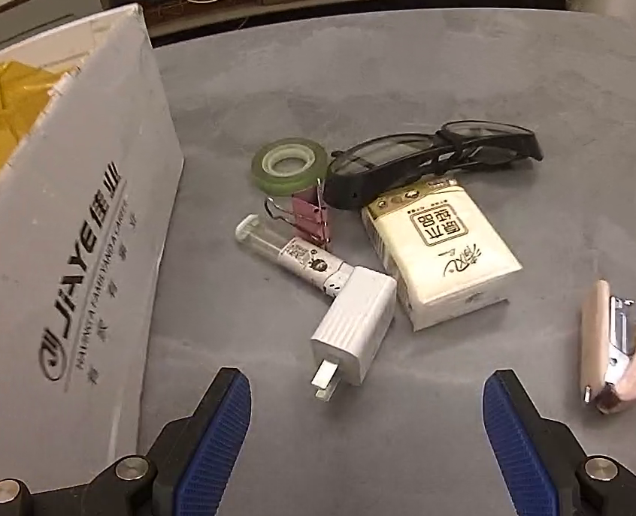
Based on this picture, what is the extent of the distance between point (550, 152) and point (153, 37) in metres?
1.397

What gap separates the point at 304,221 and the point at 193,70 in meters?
0.266

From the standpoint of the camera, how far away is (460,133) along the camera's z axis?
262 millimetres

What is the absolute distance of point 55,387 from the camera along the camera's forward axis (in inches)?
5.26

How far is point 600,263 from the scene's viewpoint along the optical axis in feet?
0.736

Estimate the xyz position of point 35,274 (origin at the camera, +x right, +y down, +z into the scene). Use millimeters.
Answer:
(-94, 5, 132)

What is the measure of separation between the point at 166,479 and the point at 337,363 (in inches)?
4.70

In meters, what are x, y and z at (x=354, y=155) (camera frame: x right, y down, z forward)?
(0.021, -0.060, 0.267)

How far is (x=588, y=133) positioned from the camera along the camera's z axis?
30.1 cm

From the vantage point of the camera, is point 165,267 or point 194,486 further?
point 165,267

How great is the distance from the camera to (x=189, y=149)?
1.074 ft

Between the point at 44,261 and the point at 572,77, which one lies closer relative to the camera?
the point at 44,261

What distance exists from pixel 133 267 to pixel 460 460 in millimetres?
171

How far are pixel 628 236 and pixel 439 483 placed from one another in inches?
7.36

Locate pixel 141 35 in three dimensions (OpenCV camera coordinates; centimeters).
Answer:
(-10.3, -12.5, 22.9)

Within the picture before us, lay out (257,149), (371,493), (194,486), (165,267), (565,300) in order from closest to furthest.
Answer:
(194,486)
(371,493)
(565,300)
(165,267)
(257,149)

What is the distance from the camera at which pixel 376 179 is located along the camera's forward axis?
0.236 meters

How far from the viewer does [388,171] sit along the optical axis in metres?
0.235

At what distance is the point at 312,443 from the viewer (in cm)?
18.3

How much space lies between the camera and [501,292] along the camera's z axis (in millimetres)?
208

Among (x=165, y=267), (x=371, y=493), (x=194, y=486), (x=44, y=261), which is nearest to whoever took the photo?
(x=194, y=486)

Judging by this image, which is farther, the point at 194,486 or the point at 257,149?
the point at 257,149

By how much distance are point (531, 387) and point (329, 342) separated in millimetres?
94
